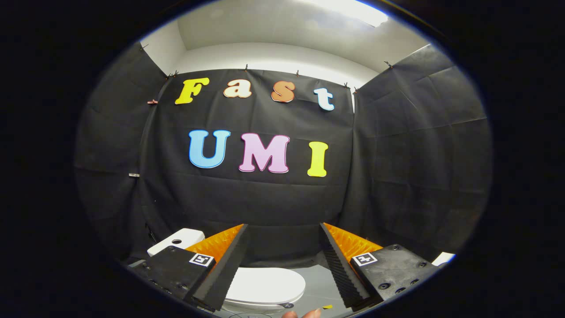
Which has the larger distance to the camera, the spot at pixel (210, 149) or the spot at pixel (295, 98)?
spot at pixel (295, 98)
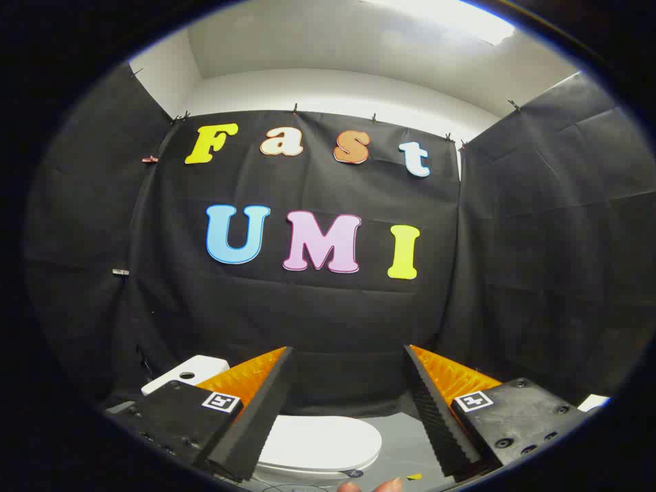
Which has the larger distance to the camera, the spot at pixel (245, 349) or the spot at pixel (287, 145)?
spot at pixel (287, 145)
